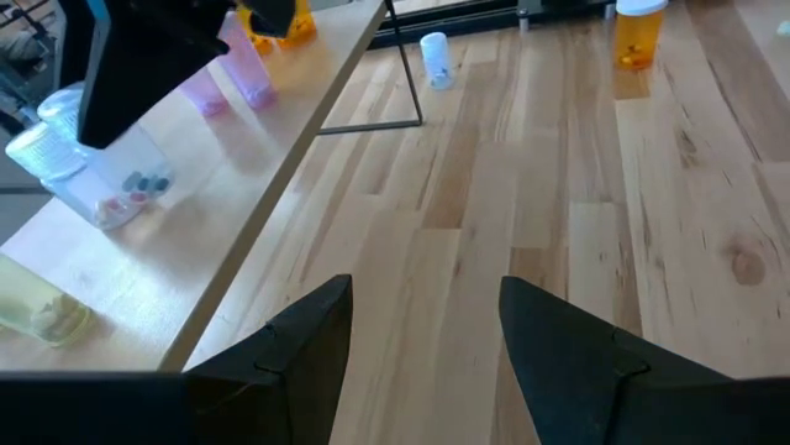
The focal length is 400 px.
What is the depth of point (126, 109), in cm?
17.8
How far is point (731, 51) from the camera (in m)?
0.404
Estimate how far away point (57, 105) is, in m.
0.184
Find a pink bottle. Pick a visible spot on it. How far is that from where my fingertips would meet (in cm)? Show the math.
Where the fingertips would meet: at (434, 295), depth ≈ 11.0 cm
Pink bottle: at (242, 63), depth ≈ 27.6 cm
Ahead = object depth - fingertip depth = 27.6 - 11.0 = 16.6 cm
Right of the fingertips ≈ -11.8 cm
Down from the fingertips ≈ -13.2 cm
Straight-line distance = sqrt(ahead^2 + right^2 + down^2) = sqrt(16.6^2 + (-11.8)^2 + (-13.2)^2) = 24.3 cm
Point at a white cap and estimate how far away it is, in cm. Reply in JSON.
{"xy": [40, 150], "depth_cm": 20.5}
